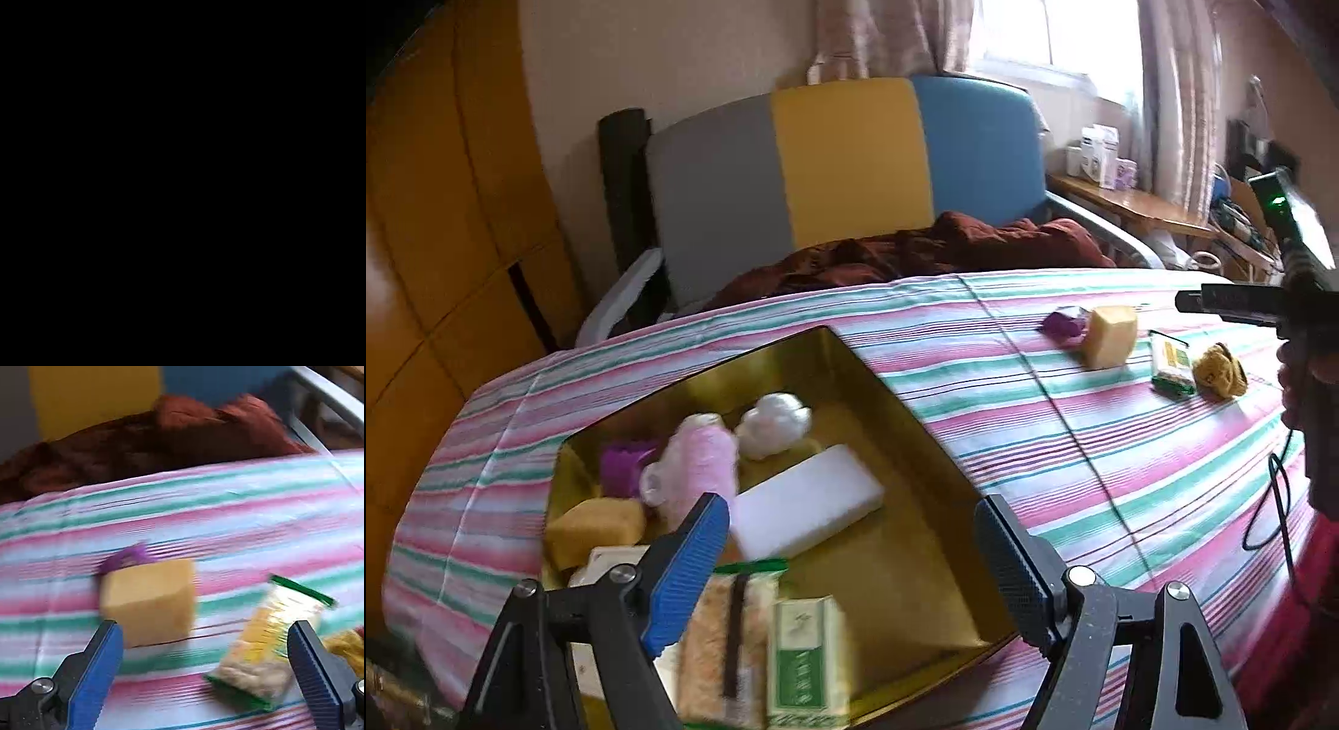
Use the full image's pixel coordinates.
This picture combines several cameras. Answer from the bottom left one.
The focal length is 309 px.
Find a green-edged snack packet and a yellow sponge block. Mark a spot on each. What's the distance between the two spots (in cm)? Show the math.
Green-edged snack packet: at (272, 643), depth ≈ 20.7 cm
Yellow sponge block: at (152, 604), depth ≈ 19.9 cm
Gap in the image plane ≈ 8.8 cm
Depth gap = 20.7 - 19.9 = 0.8 cm
Total distance = √(gap in the image plane² + depth gap²) = √(8.8² + 0.8²) = 8.8 cm
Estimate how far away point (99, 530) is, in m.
0.325
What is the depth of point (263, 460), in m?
0.401
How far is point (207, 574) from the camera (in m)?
0.276
